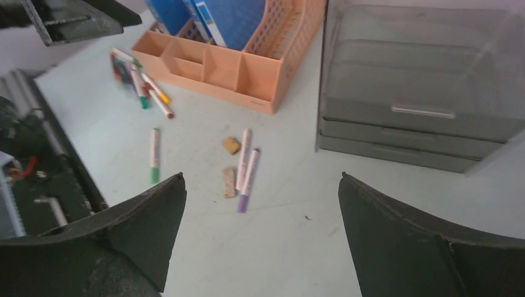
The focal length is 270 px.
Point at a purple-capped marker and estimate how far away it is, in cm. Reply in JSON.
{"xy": [254, 157], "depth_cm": 49.1}
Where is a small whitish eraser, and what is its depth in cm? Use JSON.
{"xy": [228, 171], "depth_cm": 48.6}
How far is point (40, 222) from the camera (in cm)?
49.8
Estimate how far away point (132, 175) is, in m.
0.522
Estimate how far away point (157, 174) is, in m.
0.513
